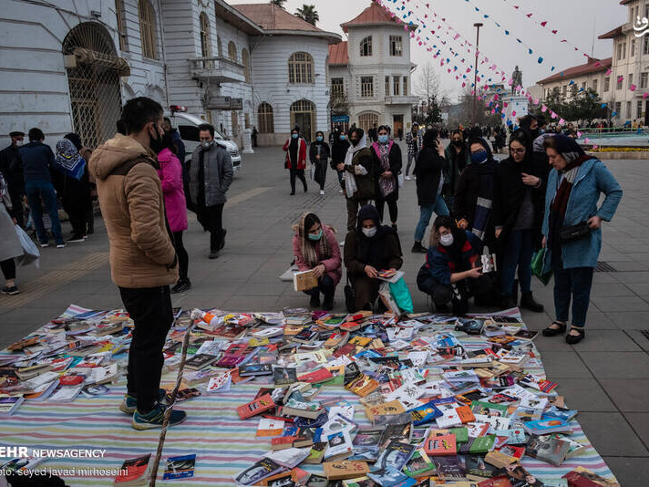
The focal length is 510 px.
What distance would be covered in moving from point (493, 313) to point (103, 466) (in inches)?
153

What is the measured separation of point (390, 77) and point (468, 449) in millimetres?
53485

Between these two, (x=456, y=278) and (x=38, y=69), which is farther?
(x=38, y=69)

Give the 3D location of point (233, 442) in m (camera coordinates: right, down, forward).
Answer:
(-0.59, 1.29, 3.34)

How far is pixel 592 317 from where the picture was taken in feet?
16.8

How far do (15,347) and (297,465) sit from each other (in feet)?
10.9

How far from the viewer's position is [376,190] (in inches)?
333

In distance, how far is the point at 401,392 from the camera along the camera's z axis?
3.83m

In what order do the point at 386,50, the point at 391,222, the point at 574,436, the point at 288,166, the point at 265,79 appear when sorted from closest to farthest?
the point at 574,436 → the point at 391,222 → the point at 288,166 → the point at 265,79 → the point at 386,50

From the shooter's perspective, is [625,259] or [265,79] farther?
[265,79]

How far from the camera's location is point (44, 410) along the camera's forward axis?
381 cm

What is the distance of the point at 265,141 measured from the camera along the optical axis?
41.0m

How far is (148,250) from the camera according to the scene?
3.20 m

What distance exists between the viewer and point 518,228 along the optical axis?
17.5 ft

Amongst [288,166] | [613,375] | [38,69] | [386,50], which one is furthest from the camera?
[386,50]

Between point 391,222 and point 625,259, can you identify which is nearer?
point 625,259

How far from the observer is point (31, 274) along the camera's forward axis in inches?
297

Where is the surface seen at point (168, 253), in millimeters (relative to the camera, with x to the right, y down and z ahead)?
(-999, 61, 3294)

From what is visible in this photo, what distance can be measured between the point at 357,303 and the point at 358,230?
79cm

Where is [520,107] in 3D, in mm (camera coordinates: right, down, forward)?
(12034, -8344, 31147)

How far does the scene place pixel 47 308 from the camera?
6.05 metres

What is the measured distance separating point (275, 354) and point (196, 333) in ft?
3.36

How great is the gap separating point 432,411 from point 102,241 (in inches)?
317
